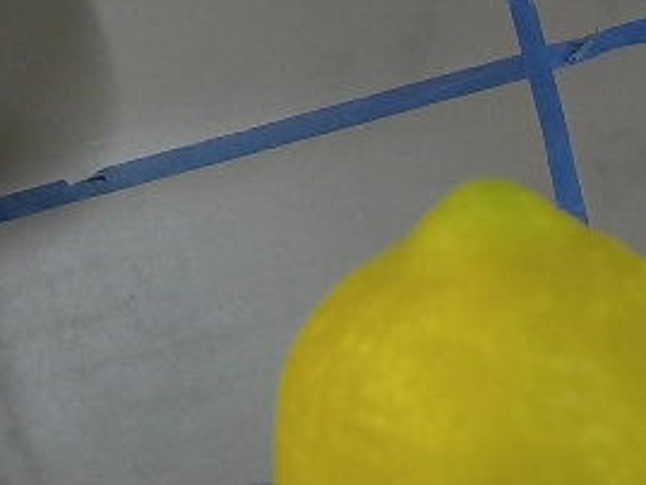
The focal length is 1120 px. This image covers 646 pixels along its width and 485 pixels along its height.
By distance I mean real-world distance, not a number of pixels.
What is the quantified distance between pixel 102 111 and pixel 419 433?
325 mm

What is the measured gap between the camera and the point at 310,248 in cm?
44.8

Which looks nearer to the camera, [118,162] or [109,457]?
[118,162]

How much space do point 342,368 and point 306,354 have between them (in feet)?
0.034

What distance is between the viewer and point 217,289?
1.492 ft

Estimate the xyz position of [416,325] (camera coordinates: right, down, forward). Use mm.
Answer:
(12, 11, 147)

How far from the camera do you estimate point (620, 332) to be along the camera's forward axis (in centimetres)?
14.6

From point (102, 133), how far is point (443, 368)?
1.051 feet

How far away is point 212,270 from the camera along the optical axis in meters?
0.453

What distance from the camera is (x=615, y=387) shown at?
141 millimetres

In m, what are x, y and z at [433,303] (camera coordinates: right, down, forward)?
(0.015, 0.008, 0.149)

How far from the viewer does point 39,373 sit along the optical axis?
468 millimetres

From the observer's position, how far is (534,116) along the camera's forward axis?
430mm

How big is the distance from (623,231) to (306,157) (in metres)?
0.130

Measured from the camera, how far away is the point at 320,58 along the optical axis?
1.409 feet

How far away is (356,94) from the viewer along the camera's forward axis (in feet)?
1.418

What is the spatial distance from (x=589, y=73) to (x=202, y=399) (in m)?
0.203

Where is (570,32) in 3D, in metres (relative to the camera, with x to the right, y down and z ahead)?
(0.095, -0.081, 0.421)

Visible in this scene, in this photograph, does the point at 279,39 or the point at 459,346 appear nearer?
the point at 459,346

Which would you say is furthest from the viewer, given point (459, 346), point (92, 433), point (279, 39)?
point (92, 433)

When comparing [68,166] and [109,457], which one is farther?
[109,457]

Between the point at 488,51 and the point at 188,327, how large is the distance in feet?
0.535

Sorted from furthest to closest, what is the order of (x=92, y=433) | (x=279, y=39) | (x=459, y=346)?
(x=92, y=433) → (x=279, y=39) → (x=459, y=346)
